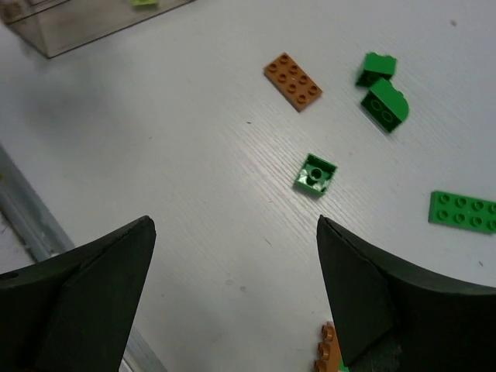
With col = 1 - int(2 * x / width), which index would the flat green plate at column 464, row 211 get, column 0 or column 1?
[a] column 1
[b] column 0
b
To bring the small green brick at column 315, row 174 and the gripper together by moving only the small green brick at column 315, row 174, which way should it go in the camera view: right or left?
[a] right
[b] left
b
